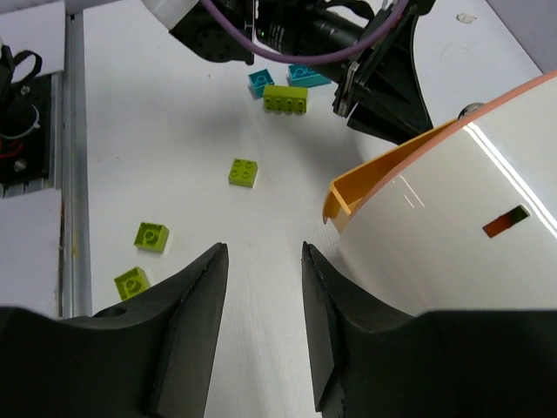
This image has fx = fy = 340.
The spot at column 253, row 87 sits twenty inches from the camera.
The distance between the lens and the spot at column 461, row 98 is twenty inches.
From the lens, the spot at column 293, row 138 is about twenty inches away.
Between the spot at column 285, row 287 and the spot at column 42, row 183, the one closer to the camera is the spot at column 285, row 287.
